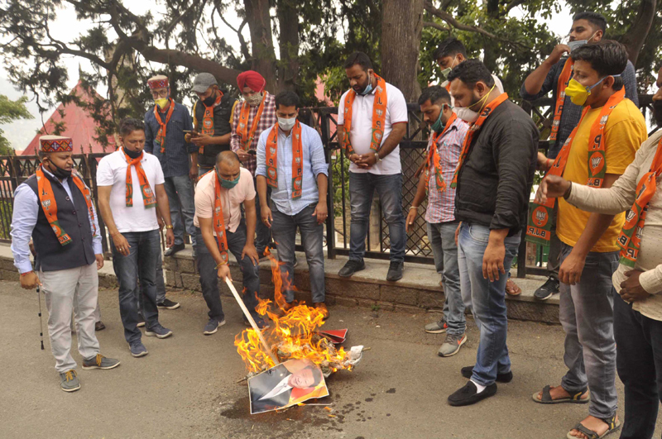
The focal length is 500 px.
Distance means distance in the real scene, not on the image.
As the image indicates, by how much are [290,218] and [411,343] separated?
182 centimetres

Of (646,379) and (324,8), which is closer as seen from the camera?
(646,379)

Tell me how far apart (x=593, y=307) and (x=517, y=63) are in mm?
9972

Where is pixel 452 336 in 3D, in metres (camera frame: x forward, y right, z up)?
(4.45, 1.08, -1.04)

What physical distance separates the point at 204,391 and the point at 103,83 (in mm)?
10729

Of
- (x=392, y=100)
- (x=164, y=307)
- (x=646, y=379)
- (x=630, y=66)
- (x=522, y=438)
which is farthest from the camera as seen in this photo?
(x=164, y=307)

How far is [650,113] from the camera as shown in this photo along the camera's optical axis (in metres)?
4.66

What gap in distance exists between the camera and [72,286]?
14.3ft

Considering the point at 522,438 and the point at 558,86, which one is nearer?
the point at 522,438

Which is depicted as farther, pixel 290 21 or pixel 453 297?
pixel 290 21

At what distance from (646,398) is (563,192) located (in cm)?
114

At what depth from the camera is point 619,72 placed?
274cm

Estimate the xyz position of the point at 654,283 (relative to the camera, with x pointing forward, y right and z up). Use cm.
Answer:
(212, 137, -27)

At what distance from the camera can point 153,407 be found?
152 inches

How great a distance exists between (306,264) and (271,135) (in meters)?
1.64

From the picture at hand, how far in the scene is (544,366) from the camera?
404 cm

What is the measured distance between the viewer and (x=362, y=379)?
405cm

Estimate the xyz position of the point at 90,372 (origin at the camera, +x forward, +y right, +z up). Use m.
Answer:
(4.57, -2.20, -1.40)

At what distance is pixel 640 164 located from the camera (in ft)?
7.97

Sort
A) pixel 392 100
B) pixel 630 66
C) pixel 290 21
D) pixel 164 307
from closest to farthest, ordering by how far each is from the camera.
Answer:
pixel 630 66, pixel 392 100, pixel 164 307, pixel 290 21

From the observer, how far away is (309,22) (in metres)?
10.2

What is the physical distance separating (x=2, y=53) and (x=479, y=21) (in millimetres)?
11365

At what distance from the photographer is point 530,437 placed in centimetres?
315
